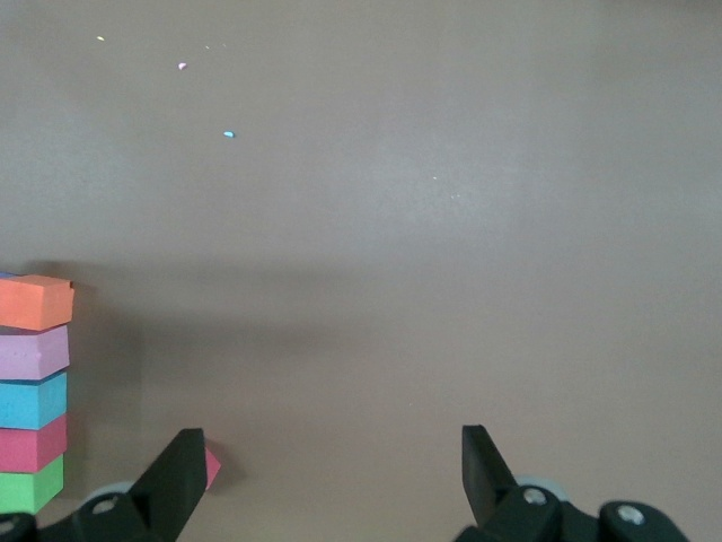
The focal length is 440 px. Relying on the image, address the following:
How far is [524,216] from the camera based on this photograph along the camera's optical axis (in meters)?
0.607

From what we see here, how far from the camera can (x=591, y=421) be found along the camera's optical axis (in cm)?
64.4

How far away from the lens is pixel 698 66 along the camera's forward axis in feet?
1.919

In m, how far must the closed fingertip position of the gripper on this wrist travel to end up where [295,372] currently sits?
0.484

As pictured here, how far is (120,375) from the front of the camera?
0.632 m

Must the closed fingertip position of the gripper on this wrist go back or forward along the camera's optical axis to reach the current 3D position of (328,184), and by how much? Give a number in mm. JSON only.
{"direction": "forward", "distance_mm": 436}

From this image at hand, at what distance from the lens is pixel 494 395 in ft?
2.094

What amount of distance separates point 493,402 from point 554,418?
0.095 metres

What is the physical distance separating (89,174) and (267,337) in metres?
0.332

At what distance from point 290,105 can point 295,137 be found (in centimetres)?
4.2

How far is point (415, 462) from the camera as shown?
650mm

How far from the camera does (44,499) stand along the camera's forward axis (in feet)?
2.002

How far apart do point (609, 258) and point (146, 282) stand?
25.89 inches

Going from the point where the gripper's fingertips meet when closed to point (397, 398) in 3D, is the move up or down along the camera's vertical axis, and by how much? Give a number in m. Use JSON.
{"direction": "down", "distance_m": 0.123}

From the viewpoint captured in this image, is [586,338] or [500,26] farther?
[586,338]

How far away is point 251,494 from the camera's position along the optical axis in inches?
25.76

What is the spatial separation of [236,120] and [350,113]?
15.5 cm

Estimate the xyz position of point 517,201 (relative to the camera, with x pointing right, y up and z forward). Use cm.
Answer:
(21.3, 9.9, 60.4)

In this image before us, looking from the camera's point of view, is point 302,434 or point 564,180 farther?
point 302,434

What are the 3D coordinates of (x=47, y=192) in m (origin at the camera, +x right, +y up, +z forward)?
(-0.438, 0.111, 0.599)

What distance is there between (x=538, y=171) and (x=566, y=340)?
24.5 cm

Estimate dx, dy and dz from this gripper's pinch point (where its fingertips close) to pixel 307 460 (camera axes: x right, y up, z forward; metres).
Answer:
(-0.073, -0.219, 0.485)

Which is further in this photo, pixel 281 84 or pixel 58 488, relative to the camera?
pixel 58 488

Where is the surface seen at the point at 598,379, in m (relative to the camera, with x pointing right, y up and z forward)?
(0.345, -0.157, 0.636)

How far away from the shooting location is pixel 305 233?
1.994ft
